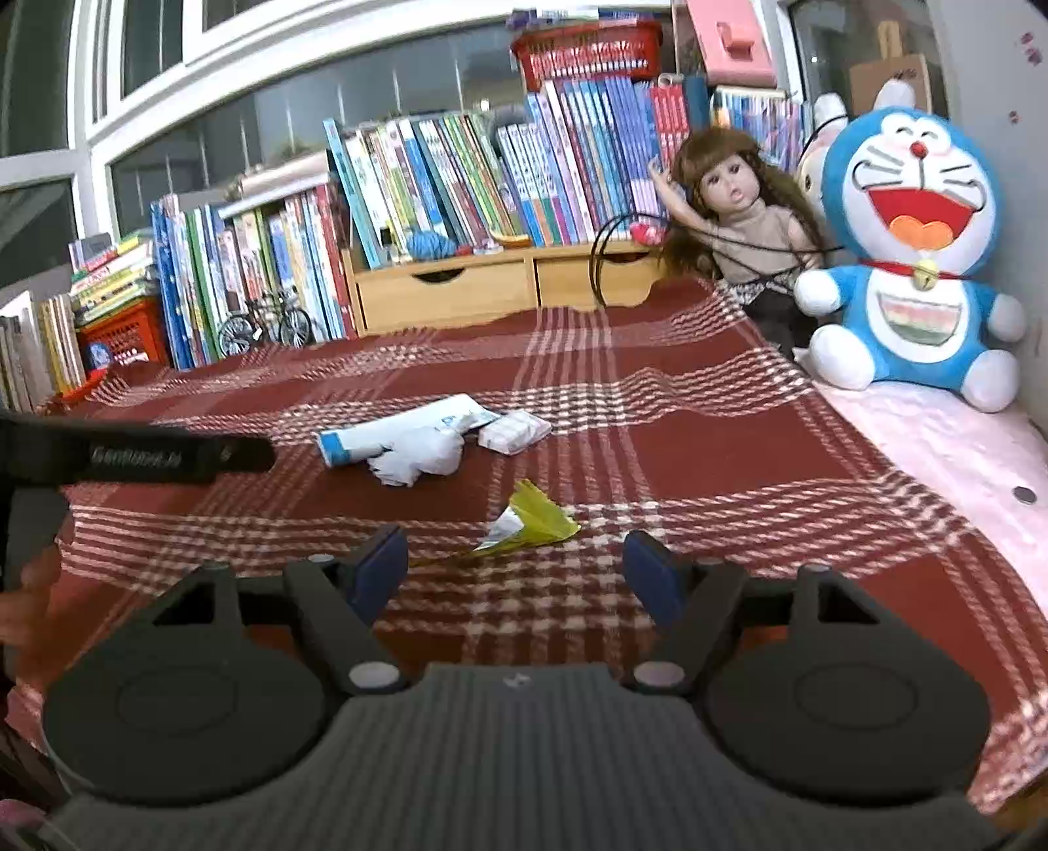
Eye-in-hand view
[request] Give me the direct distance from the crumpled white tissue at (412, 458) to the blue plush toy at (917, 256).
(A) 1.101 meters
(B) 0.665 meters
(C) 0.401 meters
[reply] C
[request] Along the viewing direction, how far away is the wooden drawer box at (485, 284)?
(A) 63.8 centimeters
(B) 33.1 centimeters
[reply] A
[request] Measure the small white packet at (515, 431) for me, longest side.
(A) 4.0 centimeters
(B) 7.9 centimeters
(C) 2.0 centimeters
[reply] A
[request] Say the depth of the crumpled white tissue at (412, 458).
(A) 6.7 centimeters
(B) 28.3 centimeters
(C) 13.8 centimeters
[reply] B
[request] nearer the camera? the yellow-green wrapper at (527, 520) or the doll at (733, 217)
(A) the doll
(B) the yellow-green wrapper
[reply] B
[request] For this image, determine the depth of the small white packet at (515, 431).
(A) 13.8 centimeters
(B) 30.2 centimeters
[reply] B
